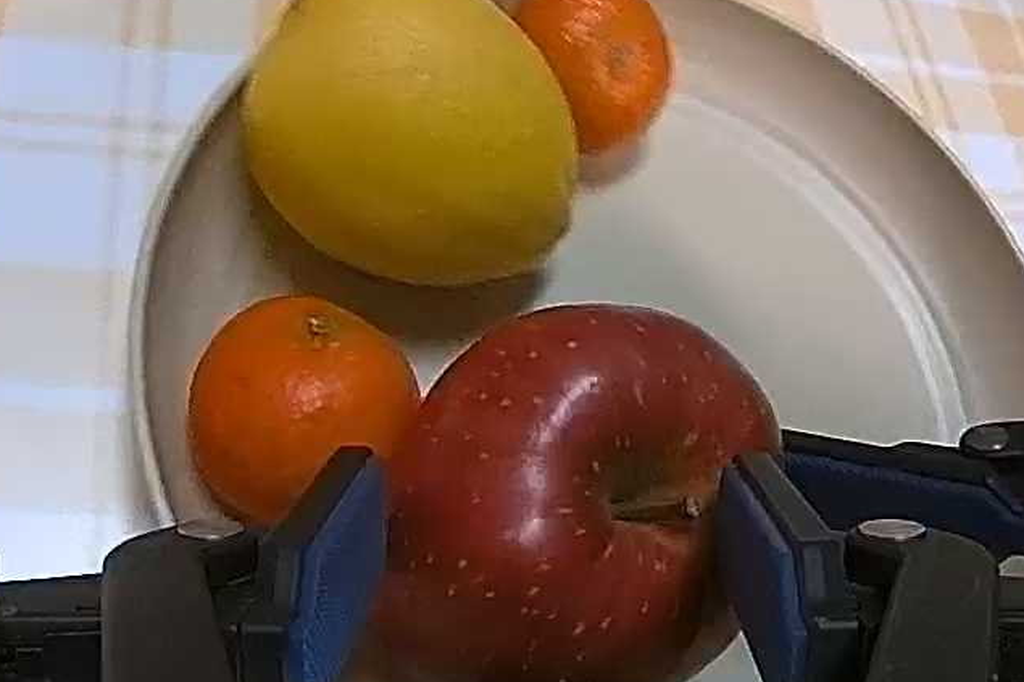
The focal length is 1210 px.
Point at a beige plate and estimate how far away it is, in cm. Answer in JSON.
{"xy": [832, 215], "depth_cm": 28.4}
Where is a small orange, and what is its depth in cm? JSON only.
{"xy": [599, 62], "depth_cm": 25.0}
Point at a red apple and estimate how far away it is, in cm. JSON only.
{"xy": [574, 497], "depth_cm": 14.9}
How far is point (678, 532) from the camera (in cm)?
15.4
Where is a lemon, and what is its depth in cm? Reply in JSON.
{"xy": [413, 126], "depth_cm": 20.1}
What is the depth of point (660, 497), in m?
0.160
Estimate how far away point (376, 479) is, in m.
0.139
